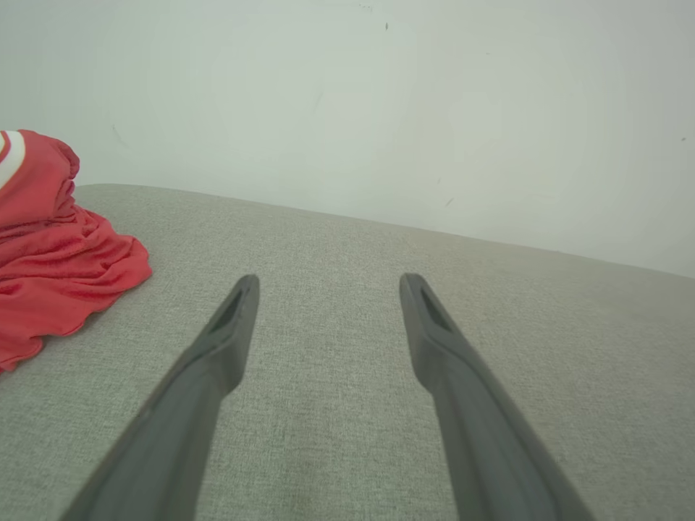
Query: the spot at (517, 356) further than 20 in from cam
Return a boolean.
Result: False
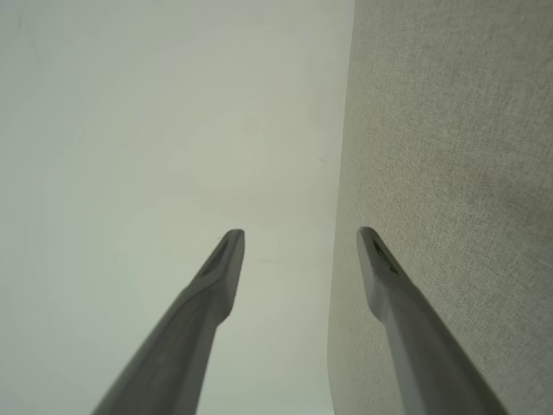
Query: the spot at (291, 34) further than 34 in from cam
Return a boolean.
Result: False
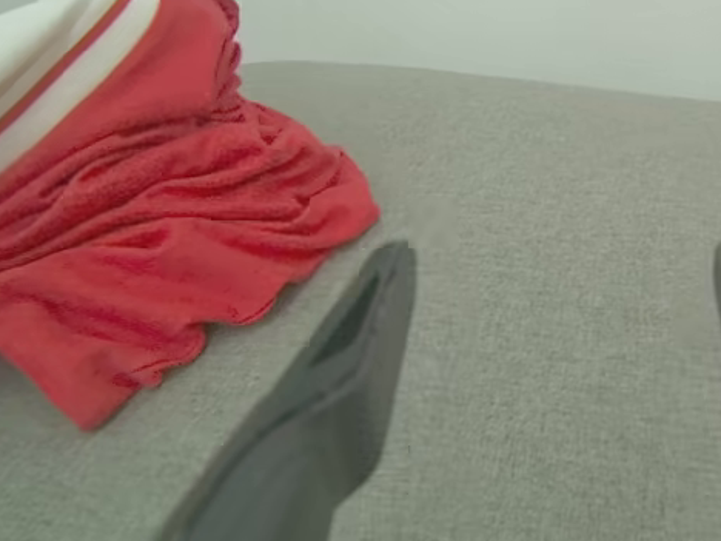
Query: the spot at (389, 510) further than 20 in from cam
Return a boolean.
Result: False
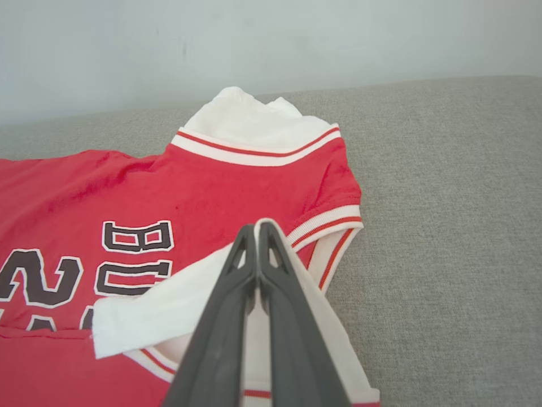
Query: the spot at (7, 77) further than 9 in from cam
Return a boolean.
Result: True
